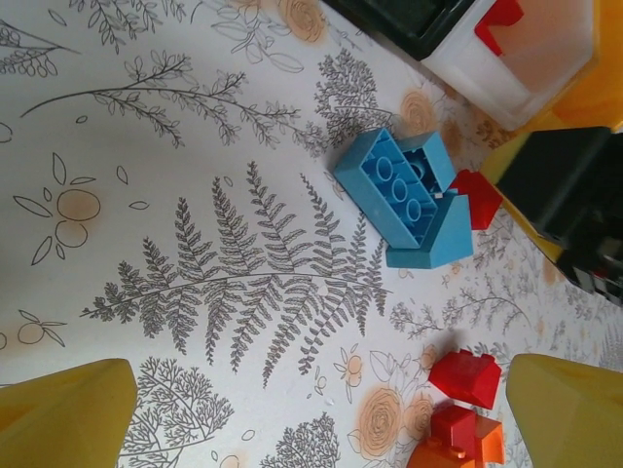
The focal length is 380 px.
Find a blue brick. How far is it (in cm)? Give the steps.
Pixel: (424, 151)
Endpoints: (417, 136), (440, 192)
Apparent span = √((440 − 417)² + (192 − 136)²) = 61 px
True span ≈ 3.5 cm
Distance from the camera = focal length × true span / apparent span = 380 × 3.5 / 61 = 21.8 cm
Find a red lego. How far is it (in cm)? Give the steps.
Pixel: (468, 377)
Endpoints: (458, 399), (472, 354)
Apparent span = √((472 − 458)² + (399 − 354)²) = 47 px
True span ≈ 3.1 cm
Distance from the camera = focal length × true span / apparent span = 380 × 3.1 / 47 = 25.1 cm
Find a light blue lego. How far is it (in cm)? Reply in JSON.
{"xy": [375, 173], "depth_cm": 19.6}
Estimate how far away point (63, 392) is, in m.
0.07
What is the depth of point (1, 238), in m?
0.12
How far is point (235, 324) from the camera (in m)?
0.17
